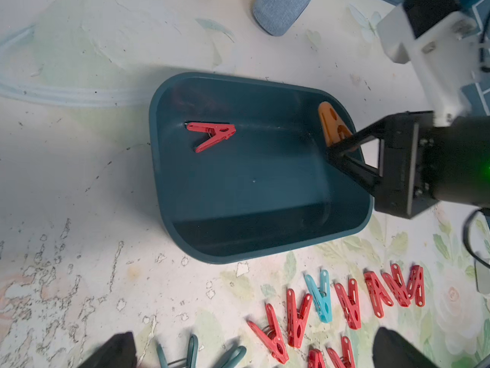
Question: To have a horizontal scan of the image reach the light blue clothespin at (x=321, y=293) before the red clothespin at (x=220, y=132), should it begin at the right or left edge?
Answer: right

Question: If you number the objects in this photo along a horizontal line so that the light blue clothespin at (x=321, y=293) gets a larger number than the red clothespin at (x=220, y=132), do you start counting from the left or right?
Answer: left

